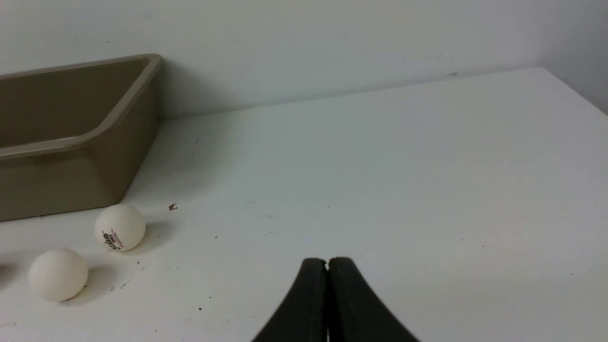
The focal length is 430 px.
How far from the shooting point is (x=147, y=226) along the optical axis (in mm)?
408

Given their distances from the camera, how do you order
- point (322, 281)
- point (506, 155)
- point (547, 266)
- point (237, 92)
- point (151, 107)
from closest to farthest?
point (322, 281) → point (547, 266) → point (506, 155) → point (151, 107) → point (237, 92)

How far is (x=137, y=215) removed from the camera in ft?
1.233

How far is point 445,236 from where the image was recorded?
1.121 ft

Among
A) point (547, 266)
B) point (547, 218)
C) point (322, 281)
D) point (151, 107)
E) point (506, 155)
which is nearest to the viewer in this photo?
point (322, 281)

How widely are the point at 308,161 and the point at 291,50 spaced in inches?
6.61

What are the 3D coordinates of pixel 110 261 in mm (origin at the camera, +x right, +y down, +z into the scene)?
(-175, 72, 373)

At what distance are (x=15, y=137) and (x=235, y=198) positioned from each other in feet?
1.176

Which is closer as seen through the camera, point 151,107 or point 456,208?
point 456,208

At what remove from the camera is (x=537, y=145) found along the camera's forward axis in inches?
16.65

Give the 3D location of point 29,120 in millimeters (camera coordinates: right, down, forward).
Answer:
(-368, -76, 561)

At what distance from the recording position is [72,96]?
0.548 metres

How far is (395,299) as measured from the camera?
300mm

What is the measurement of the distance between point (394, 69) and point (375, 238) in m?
0.291

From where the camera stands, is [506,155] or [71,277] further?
[506,155]

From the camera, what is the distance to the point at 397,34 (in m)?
0.538

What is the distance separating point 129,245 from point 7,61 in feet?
1.152

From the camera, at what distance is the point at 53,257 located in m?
0.329

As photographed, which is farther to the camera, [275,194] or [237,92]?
[237,92]

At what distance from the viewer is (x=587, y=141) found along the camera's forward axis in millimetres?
417

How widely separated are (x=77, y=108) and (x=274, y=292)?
0.402 m

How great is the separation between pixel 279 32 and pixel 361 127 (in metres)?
0.157

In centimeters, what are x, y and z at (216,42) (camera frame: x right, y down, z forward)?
(-11.9, -17.0, 53.5)
